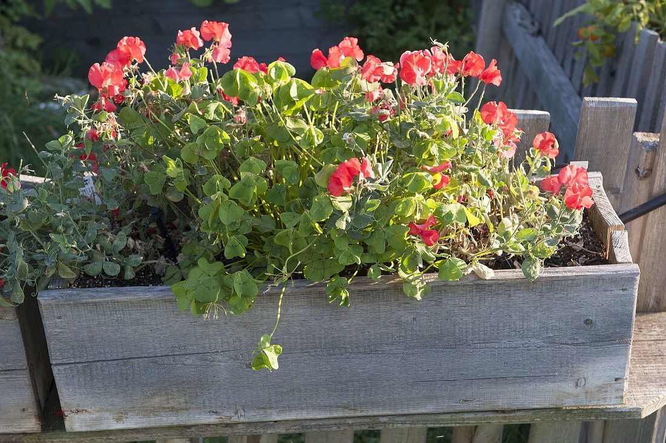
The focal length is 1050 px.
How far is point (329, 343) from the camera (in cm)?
148.2
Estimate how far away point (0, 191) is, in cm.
147.4
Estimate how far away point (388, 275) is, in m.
1.47
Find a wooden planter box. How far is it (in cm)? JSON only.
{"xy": [350, 347], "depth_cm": 148.8}
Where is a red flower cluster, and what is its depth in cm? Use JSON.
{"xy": [504, 125], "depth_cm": 155.3}
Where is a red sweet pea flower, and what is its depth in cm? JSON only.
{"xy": [349, 175], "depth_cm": 133.7}
